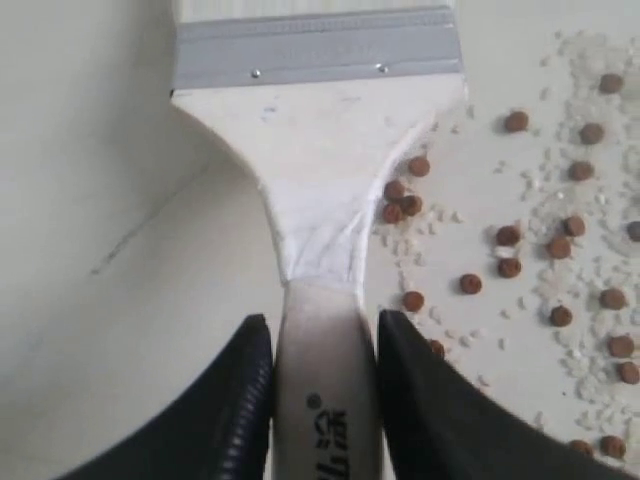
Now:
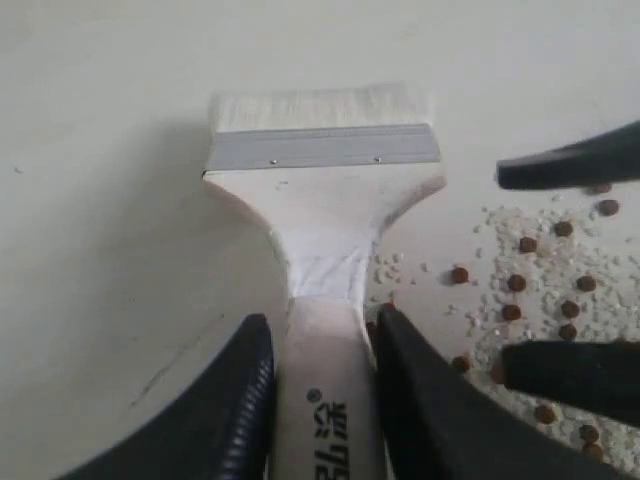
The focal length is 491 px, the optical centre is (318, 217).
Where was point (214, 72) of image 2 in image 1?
out of view
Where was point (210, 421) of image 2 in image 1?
on the gripper
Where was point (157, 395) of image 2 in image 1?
[124, 263]
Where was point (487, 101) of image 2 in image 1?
out of view
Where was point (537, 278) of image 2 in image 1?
[618, 129]
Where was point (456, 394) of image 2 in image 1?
on the gripper
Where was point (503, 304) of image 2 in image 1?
[570, 161]
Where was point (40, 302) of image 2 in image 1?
out of view
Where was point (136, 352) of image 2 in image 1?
[98, 211]
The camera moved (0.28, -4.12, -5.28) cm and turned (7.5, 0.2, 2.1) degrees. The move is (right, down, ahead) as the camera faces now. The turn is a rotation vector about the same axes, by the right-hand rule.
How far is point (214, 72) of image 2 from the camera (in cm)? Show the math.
Match in image 1: out of view, so can't triangulate
Estimated depth ~ 27.4 cm
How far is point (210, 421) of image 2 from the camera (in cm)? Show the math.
Match in image 1: it moves with the camera, so can't triangulate
Estimated depth ~ 7.3 cm
